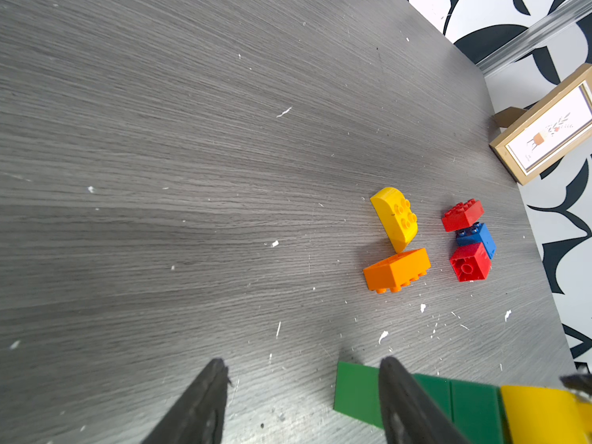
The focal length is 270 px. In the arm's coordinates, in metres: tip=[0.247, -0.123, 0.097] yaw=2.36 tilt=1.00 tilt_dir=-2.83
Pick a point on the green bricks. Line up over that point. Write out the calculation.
Green bricks: at (356, 391)
Spot straight below the gripper: (218, 359)
Offset right in the picture ≈ 0.093 m
Offset up in the picture ≈ -0.022 m
Picture right, in the arm's axes = (cos(yaw), sin(yaw)) = (cos(2.36), sin(2.36)) = (-0.710, 0.704)
Picture up, in the arm's axes = (-sin(yaw), cos(yaw)) = (-0.704, -0.710)
Move = offset right × picture right + offset up × picture up = 0.093 × (-0.710, 0.704) + (-0.022) × (-0.704, -0.710) = (-0.051, 0.081) m
New position = tip + move = (0.247, -0.123) + (-0.051, 0.081) = (0.196, -0.042) m
Length of the move = √((-0.051)² + 0.081²) = 0.096 m
Lined up before the move (within 0.02 m)? 0.096 ≥ 0.02, so no
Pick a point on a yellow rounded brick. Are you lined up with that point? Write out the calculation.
Yellow rounded brick: at (395, 218)
Spot straight below the gripper: (218, 359)
Offset right in the picture ≈ 0.162 m
Offset up in the picture ≈ 0.115 m
Picture right, in the arm's axes = (cos(yaw), sin(yaw)) = (cos(2.36), sin(2.36)) = (-0.710, 0.704)
Picture up, in the arm's axes = (-sin(yaw), cos(yaw)) = (-0.704, -0.710)
Move = offset right × picture right + offset up × picture up = 0.162 × (-0.710, 0.704) + 0.115 × (-0.704, -0.710) = (-0.196, 0.032) m
New position = tip + move = (0.247, -0.123) + (-0.196, 0.032) = (0.051, -0.091) m
Length of the move = √((-0.196)² + 0.032²) = 0.199 m
Lined up (within 0.02 m)? 0.199 ≥ 0.02, so no
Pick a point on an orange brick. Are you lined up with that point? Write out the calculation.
Orange brick: at (397, 269)
Spot straight below the gripper: (218, 359)
Offset right in the picture ≈ 0.137 m
Offset up in the picture ≈ 0.062 m
Picture right, in the arm's axes = (cos(yaw), sin(yaw)) = (cos(2.36), sin(2.36)) = (-0.710, 0.704)
Picture up, in the arm's axes = (-sin(yaw), cos(yaw)) = (-0.704, -0.710)
Move = offset right × picture right + offset up × picture up = 0.137 × (-0.710, 0.704) + 0.062 × (-0.704, -0.710) = (-0.141, 0.052) m
New position = tip + move = (0.247, -0.123) + (-0.141, 0.052) = (0.106, -0.071) m
Length of the move = √((-0.141)² + 0.052²) = 0.150 m
Lined up (within 0.02 m)? 0.150 ≥ 0.02, so no
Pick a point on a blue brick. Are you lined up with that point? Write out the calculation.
Blue brick: at (477, 238)
Spot straight below the gripper: (218, 359)
Offset right in the picture ≈ 0.332 m
Offset up in the picture ≈ 0.125 m
Picture right, in the arm's axes = (cos(yaw), sin(yaw)) = (cos(2.36), sin(2.36)) = (-0.710, 0.704)
Picture up, in the arm's axes = (-sin(yaw), cos(yaw)) = (-0.704, -0.710)
Move = offset right × picture right + offset up × picture up = 0.332 × (-0.710, 0.704) + 0.125 × (-0.704, -0.710) = (-0.324, 0.145) m
New position = tip + move = (0.247, -0.123) + (-0.324, 0.145) = (-0.077, 0.022) m
Length of the move = √((-0.324)² + 0.145²) = 0.355 m
Lined up (within 0.02 m)? 0.355 ≥ 0.02, so no
